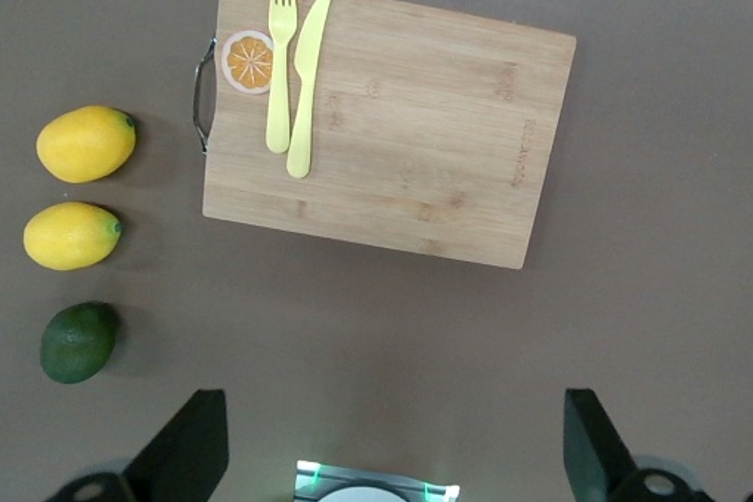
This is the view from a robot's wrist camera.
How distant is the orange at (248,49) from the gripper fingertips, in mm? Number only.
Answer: 429
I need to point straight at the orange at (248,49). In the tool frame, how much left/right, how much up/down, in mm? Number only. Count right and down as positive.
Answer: (-157, -154)
